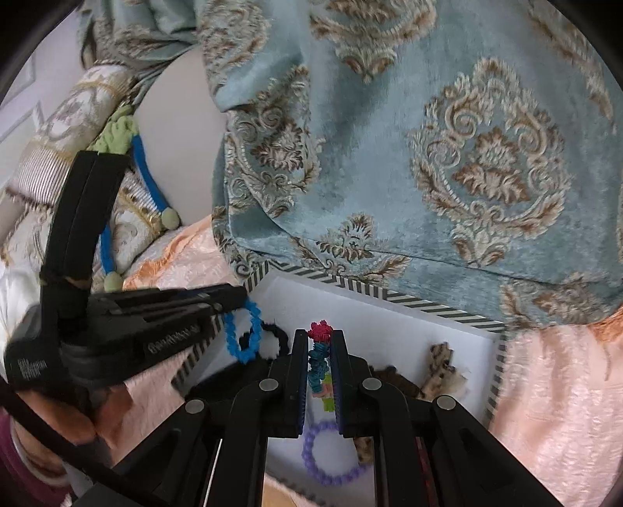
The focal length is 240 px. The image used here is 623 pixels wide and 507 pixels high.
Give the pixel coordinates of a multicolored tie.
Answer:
[319, 363]

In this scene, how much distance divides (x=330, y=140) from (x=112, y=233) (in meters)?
0.689

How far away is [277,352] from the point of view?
11.00 inches

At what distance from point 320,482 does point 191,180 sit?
2.243 ft

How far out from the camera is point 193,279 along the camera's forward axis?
419 millimetres

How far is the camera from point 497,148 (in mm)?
183

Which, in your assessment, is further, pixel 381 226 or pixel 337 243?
pixel 337 243

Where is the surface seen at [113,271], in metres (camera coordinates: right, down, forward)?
(-0.579, -0.016, 0.515)

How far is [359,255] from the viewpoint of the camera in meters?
0.322

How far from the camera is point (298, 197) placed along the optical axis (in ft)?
1.234

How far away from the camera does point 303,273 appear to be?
0.326 m

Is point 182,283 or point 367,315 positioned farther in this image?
point 182,283

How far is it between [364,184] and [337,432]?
29.7 centimetres

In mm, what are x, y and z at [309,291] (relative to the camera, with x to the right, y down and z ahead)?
(-6, 20, 333)

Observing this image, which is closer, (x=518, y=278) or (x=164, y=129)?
(x=518, y=278)

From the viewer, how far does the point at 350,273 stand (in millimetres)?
336

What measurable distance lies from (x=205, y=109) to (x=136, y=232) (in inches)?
17.75

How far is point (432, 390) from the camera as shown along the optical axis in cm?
18.8
